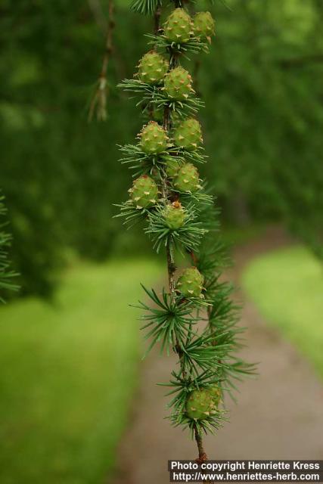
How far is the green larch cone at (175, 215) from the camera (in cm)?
84.2
